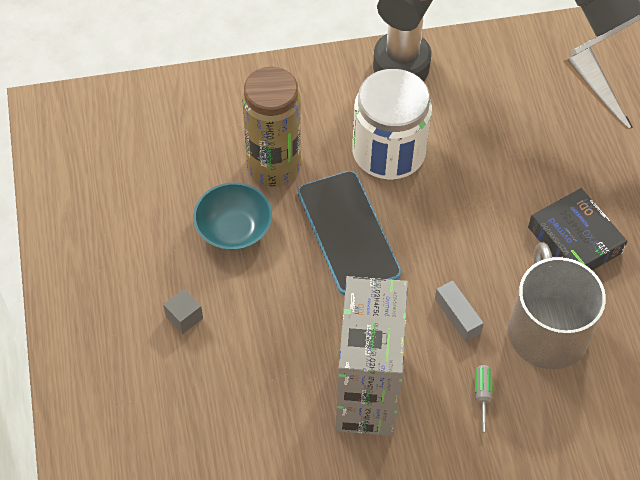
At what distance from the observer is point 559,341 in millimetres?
1295

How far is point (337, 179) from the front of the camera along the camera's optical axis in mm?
1465

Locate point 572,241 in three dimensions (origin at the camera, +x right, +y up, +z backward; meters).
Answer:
(0.279, -0.002, -1.401)

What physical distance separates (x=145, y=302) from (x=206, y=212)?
0.126m

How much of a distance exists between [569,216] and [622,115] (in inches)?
4.93

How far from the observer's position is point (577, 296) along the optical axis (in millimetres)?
1365

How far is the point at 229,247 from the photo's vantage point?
139.5cm

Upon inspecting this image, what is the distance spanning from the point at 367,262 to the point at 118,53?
1.527 metres

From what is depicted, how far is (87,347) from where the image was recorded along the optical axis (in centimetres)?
135.9

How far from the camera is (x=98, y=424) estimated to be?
1.314 metres

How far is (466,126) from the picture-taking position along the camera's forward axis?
1516 millimetres

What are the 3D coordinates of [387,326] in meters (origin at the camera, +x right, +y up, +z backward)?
(0.064, -0.082, -1.205)

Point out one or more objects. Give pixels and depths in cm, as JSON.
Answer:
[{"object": "bowl", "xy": [232, 215], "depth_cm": 144.3}]

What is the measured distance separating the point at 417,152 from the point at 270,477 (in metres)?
0.407

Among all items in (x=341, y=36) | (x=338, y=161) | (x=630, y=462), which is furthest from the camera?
(x=341, y=36)

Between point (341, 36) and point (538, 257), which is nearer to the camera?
point (538, 257)

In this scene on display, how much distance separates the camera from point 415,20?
1431mm

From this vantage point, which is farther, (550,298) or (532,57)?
(532,57)
